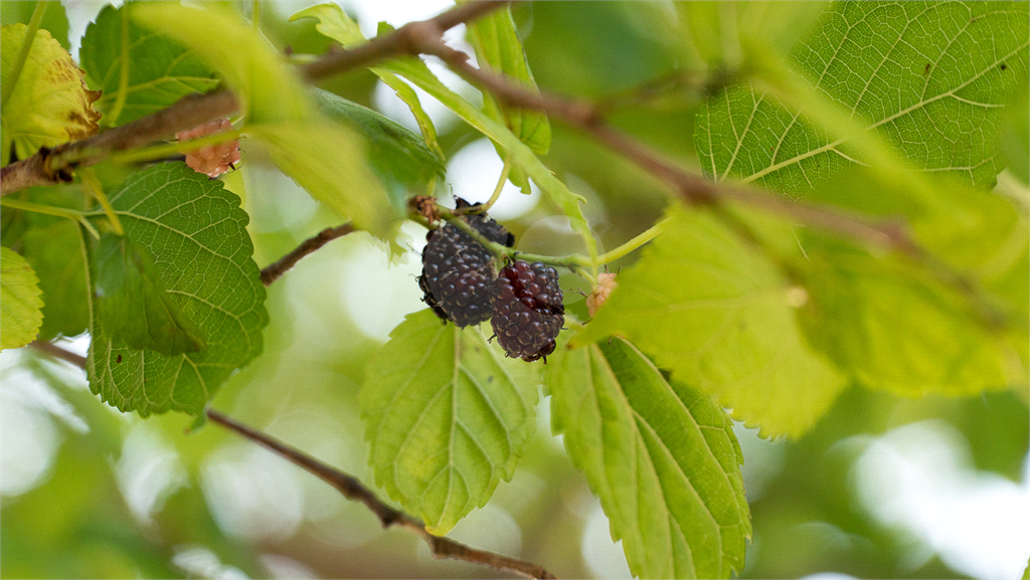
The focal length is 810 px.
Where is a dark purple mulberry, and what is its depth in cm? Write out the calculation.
Position in the image: (461, 269)
Edges: (452, 320), (475, 204)
Apparent size = √((475 - 452)² + (320 - 204)²) = 118 px
Real size ≈ 1.8 cm
Depth = focal length · real size / apparent size = 810 · 1.8 / 118 = 12.4 cm
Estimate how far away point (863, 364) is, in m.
0.070
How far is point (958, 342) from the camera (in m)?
0.066
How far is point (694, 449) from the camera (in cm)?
12.2
